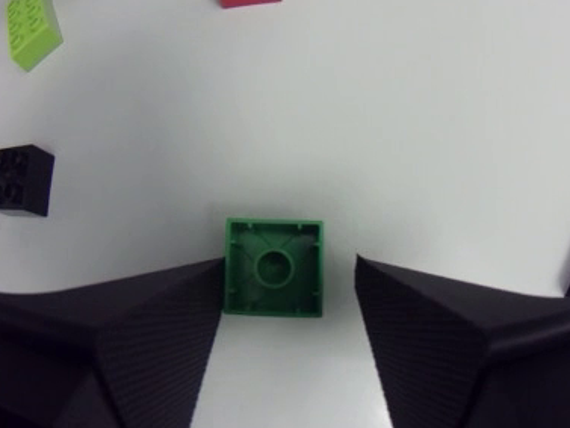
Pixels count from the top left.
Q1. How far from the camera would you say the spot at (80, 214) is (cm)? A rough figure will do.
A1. About 14 cm

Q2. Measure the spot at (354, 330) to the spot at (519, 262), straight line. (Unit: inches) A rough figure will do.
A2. About 3 in

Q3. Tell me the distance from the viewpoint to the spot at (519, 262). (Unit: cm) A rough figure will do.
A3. About 12 cm

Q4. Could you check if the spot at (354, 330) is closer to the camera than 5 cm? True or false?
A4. False

